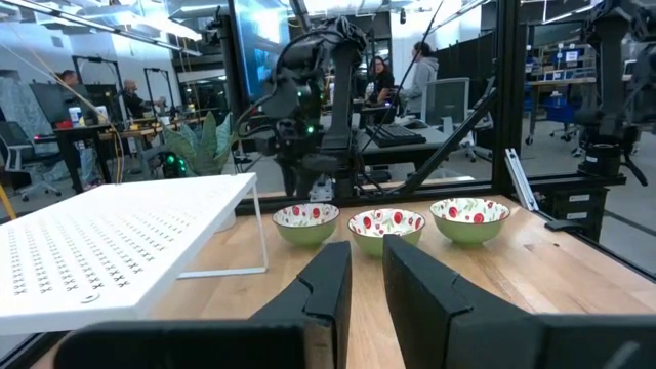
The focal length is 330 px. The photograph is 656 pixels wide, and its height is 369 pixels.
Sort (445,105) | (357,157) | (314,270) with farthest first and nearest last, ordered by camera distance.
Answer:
(445,105) → (357,157) → (314,270)

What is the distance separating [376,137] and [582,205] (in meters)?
0.560

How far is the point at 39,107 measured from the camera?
3.596m

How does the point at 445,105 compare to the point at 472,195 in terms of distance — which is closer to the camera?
the point at 472,195

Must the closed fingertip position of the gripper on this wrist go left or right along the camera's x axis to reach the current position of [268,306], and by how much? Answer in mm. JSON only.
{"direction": "left", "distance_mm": 22}

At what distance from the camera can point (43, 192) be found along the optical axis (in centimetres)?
367.8

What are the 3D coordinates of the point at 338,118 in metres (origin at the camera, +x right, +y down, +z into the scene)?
(0.016, -0.141, 0.675)

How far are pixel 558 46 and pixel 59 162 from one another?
6.260m

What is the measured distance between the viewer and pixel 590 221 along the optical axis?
0.813 m

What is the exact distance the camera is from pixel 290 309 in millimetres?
61

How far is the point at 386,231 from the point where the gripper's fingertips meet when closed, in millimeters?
461

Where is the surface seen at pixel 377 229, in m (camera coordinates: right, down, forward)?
(0.079, 0.070, 0.560)

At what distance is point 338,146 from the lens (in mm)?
664

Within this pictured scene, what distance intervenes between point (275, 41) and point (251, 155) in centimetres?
43.3

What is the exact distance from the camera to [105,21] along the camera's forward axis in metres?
3.964

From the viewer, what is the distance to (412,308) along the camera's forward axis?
0.250 feet

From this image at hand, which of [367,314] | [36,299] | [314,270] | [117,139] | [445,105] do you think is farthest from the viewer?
[117,139]

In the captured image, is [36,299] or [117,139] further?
[117,139]

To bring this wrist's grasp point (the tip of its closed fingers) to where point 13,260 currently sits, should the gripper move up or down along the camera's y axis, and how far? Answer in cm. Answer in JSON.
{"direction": "down", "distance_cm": 3.5}

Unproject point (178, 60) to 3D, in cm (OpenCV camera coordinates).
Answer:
(-205.0, -170.8, 444.4)

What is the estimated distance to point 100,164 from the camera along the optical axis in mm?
3543

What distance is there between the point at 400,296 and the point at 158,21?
4999 millimetres

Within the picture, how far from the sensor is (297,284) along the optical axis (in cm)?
7.1

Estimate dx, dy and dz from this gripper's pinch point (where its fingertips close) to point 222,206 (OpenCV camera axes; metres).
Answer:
(-0.117, 0.000, 0.218)

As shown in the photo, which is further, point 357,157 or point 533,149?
point 533,149

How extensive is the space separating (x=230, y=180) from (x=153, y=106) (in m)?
4.242
